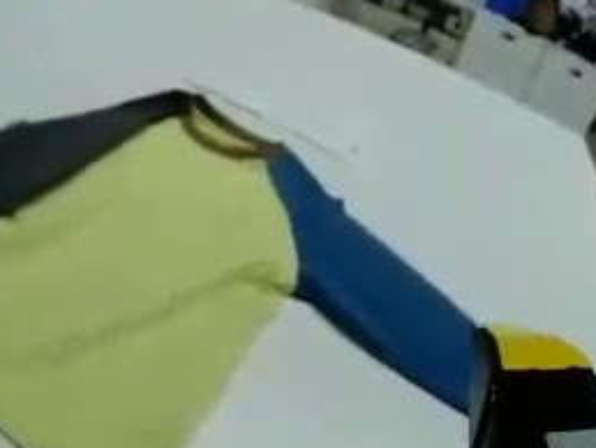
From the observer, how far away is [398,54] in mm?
1056

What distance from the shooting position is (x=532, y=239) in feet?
2.08

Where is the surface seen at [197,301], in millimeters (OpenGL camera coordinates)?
(-79, -64, -389)

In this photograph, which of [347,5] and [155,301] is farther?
[347,5]

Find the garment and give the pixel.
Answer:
[105,299]

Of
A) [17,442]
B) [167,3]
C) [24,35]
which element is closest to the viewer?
[17,442]

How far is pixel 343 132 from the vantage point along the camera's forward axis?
687mm

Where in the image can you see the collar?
[232, 125]

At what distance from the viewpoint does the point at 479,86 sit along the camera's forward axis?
3.522 feet

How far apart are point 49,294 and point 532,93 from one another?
2.39 meters

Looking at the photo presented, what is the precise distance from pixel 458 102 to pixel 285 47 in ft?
1.22

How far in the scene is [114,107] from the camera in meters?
0.53

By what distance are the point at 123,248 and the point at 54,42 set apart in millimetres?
426

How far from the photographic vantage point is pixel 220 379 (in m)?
0.34

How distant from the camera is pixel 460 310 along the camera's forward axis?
480 mm

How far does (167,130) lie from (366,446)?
405mm

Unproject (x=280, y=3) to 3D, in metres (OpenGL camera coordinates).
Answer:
(-0.028, 0.530, -1.104)

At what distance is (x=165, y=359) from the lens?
1.113 feet

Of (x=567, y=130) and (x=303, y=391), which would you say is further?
(x=567, y=130)
